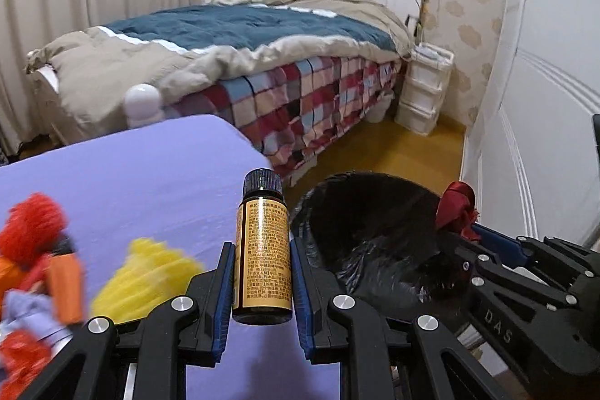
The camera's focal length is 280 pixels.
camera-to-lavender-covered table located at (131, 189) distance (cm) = 25.8
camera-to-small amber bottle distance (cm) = 10.6
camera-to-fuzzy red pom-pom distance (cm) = 16.5
